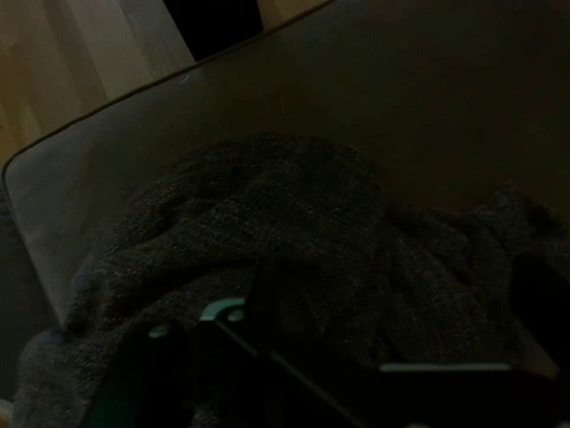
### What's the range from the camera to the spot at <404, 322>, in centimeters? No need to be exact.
38 cm

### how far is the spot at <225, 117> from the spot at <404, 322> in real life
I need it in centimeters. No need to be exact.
32 cm

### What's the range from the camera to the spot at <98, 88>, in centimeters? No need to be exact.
113 cm

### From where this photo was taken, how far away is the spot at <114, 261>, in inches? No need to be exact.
14 in

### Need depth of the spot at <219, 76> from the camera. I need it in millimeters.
550 mm

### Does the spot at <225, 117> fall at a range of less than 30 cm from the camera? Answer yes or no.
No

